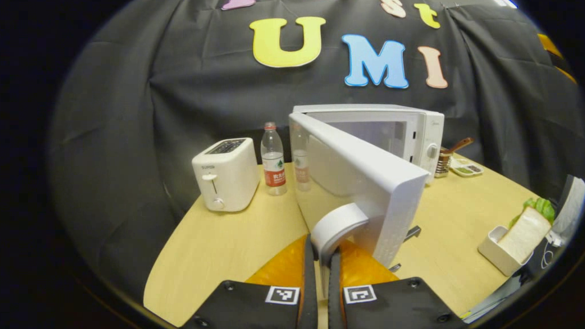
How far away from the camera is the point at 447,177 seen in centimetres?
51.8

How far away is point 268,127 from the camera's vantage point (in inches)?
20.37

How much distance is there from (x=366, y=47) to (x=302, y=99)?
44.5 cm

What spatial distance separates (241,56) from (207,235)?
0.746 m

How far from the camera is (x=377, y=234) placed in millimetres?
106

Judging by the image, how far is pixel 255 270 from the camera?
291mm

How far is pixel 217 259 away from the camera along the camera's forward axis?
314mm

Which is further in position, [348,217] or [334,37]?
[334,37]

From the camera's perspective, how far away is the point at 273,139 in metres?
0.528

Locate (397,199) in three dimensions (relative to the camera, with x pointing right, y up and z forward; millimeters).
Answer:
(60, -24, 91)

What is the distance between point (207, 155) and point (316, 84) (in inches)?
21.77

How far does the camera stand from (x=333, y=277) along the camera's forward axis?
0.082 m

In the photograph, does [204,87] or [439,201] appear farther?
[204,87]

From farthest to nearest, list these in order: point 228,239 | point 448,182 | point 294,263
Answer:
point 448,182, point 228,239, point 294,263

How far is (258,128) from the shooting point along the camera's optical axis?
0.755 meters

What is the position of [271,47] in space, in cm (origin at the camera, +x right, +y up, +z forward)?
(-11.4, 55.9, 62.7)

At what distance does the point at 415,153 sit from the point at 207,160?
582 millimetres

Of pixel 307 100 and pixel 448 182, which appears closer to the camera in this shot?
pixel 448 182

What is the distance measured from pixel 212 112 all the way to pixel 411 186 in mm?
787

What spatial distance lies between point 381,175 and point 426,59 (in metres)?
1.123

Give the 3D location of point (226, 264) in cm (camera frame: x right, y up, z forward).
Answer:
(-14.2, -22.9, 30.3)

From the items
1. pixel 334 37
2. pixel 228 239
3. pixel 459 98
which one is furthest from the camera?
pixel 459 98

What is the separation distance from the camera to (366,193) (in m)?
0.110
